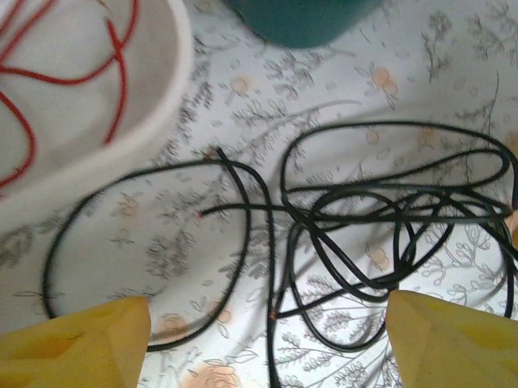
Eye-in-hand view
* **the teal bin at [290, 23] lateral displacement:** Right: 1.2 centimeters.
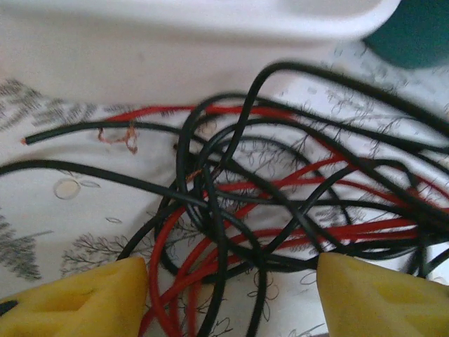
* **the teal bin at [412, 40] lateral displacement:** Right: 10.5 centimeters.
